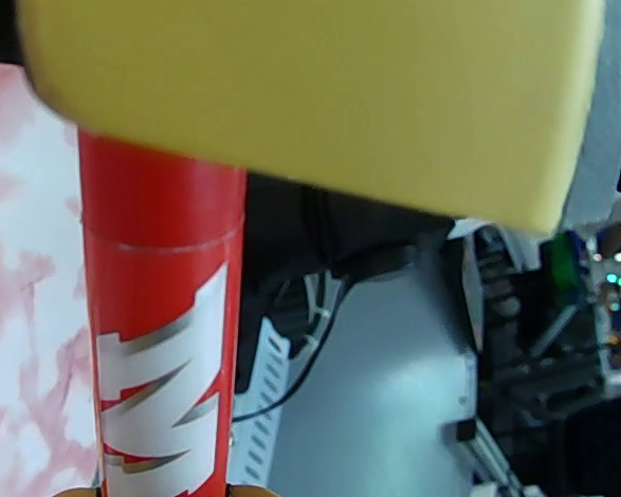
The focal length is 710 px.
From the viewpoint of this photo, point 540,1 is 4cm away.
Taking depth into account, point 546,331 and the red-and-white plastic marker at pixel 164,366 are 359cm apart.
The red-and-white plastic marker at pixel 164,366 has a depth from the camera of 6cm.
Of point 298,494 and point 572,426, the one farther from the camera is point 572,426.
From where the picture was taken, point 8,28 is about 5cm away.
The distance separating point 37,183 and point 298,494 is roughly 28cm.
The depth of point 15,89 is 32cm.
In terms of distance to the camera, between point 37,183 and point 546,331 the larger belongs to point 546,331.
